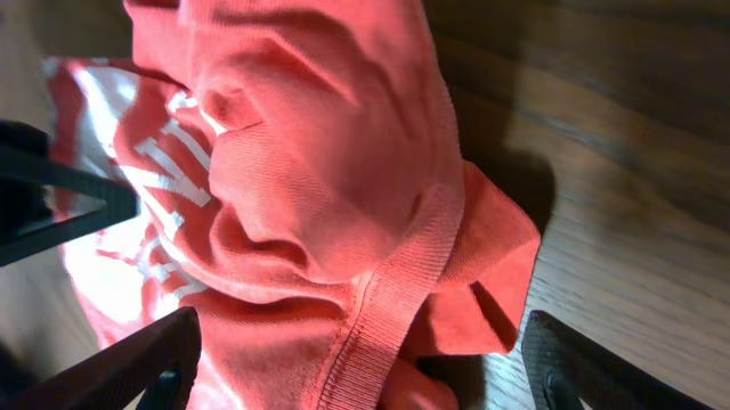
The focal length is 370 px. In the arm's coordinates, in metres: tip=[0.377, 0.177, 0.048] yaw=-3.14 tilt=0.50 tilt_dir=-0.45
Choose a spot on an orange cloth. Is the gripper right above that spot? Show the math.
Orange cloth: pixel (343, 246)
Where the gripper would land: (378, 319)
Error right in the picture ≈ -0.008 m
Error up in the picture ≈ 0.022 m
Picture right, in the arm's axes = (cos(yaw), sin(yaw)) = (cos(-3.14), sin(-3.14)) = (-1.000, -0.002)
Picture up, in the arm's axes = (-sin(yaw), cos(yaw)) = (0.002, -1.000)
Move = error right × picture right + error up × picture up = -0.008 × (-1.000, -0.002) + 0.022 × (0.002, -1.000) = (0.008, -0.022) m
New position = tip + move = (0.377, 0.177) + (0.008, -0.022) = (0.385, 0.155) m
Distance to move = √(0.008² + (-0.022)²) = 0.023 m
Lined up (within 0.02 m)? 0.023 ≥ 0.02, so no
